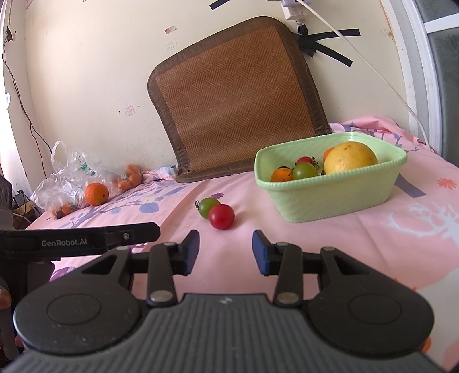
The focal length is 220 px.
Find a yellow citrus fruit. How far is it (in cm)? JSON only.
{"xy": [348, 155], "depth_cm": 18.4}
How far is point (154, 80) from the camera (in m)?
0.493
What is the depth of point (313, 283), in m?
0.124
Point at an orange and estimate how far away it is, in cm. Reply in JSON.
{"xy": [96, 192], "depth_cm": 48.7}
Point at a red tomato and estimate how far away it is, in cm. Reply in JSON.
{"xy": [220, 214], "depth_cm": 23.7}
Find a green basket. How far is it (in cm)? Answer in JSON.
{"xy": [327, 196], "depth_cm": 18.5}
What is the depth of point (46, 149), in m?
0.714
